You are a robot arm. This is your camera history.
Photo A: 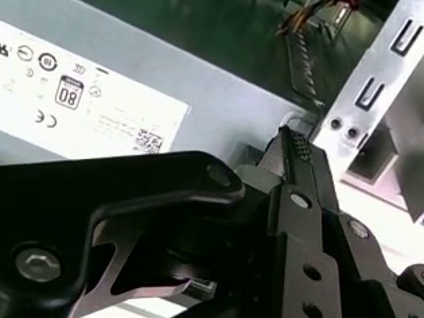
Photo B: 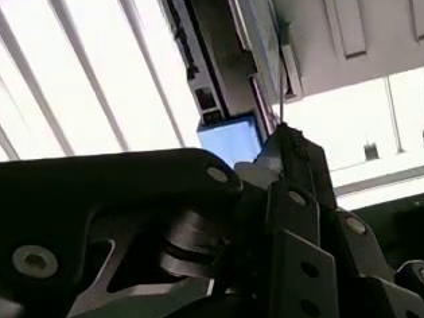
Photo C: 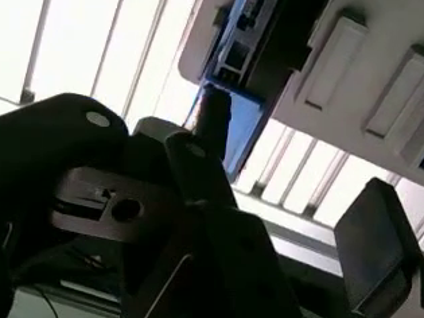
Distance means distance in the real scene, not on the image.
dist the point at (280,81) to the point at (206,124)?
0.044m

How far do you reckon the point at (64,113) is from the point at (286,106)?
0.232m

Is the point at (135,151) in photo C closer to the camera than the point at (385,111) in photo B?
yes

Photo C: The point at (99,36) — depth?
0.325m

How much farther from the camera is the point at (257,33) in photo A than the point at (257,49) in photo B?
0.066m

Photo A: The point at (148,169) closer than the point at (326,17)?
yes

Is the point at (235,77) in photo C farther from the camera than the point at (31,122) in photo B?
no

